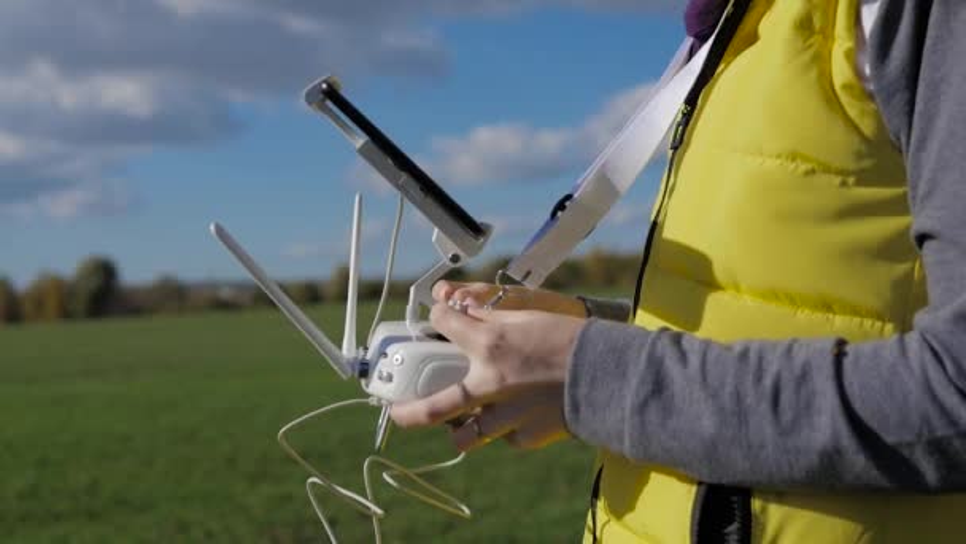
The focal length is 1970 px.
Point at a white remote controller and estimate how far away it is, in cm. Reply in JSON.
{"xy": [410, 363], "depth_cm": 147.0}
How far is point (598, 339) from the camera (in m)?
1.343
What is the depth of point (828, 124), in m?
1.336
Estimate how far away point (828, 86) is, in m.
1.346
